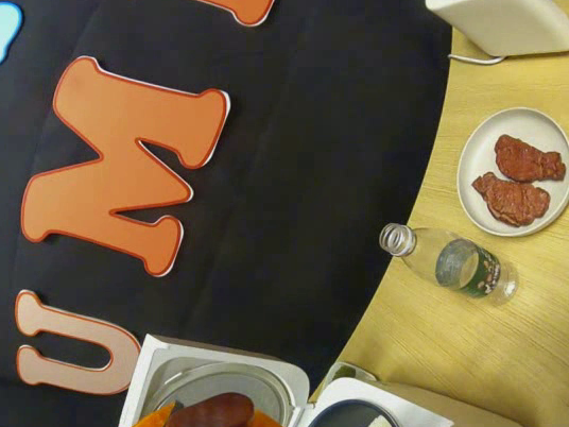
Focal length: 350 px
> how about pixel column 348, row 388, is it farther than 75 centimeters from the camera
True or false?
False.
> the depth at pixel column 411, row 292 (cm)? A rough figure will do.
About 55 centimeters.
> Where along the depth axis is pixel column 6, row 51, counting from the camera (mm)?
About 397 millimeters.
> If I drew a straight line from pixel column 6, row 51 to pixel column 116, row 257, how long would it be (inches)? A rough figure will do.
About 20 inches.
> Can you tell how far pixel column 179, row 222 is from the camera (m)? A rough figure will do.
About 0.55 meters.
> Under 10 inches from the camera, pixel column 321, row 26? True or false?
False.
